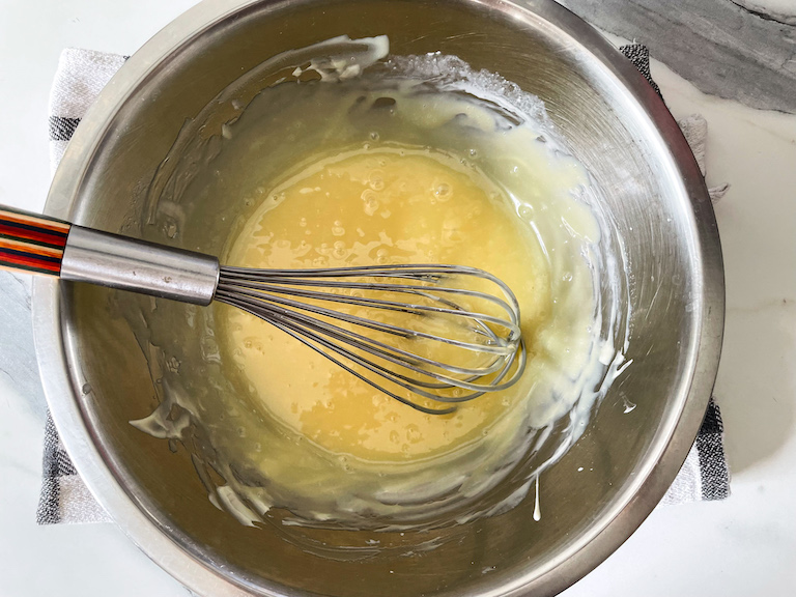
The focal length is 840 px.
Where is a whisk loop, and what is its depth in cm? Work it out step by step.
Position in the image: (394, 327)
Endpoints: (220, 286), (524, 354)
Apparent span = √((524 − 220)² + (354 − 286)²) = 312 px
Real span ≈ 13.7 cm
Distance from the camera = focal length × real span ÷ apparent span = 840 × 13.7 ÷ 312 = 36.9 cm
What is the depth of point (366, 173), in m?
0.386
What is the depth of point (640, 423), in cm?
32.0
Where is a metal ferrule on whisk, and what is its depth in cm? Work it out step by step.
Position in the image: (138, 265)
Endpoints: (63, 251), (217, 282)
Apparent span = √((217 − 63)² + (282 − 251)²) = 157 px
Real span ≈ 5.4 cm
Distance from the camera = focal length × real span ÷ apparent span = 840 × 5.4 ÷ 157 = 28.9 cm
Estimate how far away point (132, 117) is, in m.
0.312
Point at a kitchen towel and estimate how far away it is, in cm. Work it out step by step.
Position in the image: (62, 468)
Endpoints: (52, 168), (720, 417)
Apparent span = √((720 − 52)² + (417 − 168)²) = 713 px
Real span ≈ 30.3 cm
Distance from the camera = focal length × real span ÷ apparent span = 840 × 30.3 ÷ 713 = 35.7 cm
